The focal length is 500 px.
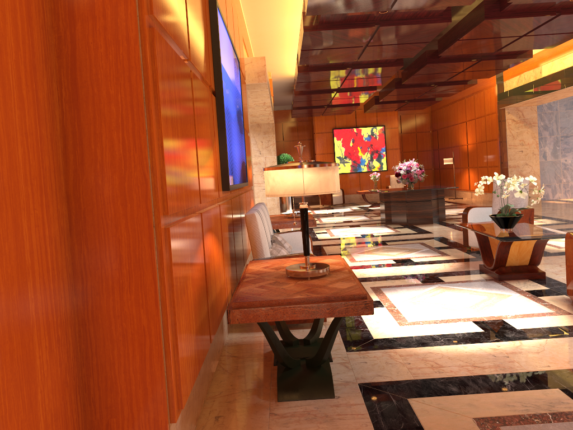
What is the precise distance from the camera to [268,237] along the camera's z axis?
4.44 m

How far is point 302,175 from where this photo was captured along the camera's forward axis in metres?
2.76

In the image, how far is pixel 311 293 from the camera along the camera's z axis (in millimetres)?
2556

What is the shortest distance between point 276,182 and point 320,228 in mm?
8165

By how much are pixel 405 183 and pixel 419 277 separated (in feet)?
18.5

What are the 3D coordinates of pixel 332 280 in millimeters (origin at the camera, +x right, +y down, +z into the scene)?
(260, 485, 2830)

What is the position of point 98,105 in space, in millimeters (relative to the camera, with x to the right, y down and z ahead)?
(-721, -344, 1905)

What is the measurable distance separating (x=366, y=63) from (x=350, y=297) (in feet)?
27.4

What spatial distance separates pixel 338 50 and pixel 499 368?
21.5 ft

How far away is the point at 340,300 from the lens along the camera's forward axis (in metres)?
2.47

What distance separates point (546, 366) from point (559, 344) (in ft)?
1.35

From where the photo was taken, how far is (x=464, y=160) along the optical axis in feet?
57.6

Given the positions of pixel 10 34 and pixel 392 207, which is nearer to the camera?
pixel 10 34

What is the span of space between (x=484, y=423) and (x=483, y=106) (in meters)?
14.8

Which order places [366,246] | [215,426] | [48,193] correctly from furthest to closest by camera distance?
1. [366,246]
2. [215,426]
3. [48,193]

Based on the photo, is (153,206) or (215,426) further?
(215,426)

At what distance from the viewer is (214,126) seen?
3.58m

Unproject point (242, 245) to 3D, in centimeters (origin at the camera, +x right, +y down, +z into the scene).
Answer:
(-46, 52, 516)

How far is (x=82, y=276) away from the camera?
1932mm

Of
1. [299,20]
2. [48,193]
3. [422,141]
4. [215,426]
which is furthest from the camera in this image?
[422,141]

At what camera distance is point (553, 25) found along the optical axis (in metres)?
7.76

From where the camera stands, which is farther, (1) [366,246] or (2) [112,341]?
(1) [366,246]

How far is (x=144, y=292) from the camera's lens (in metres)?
1.94
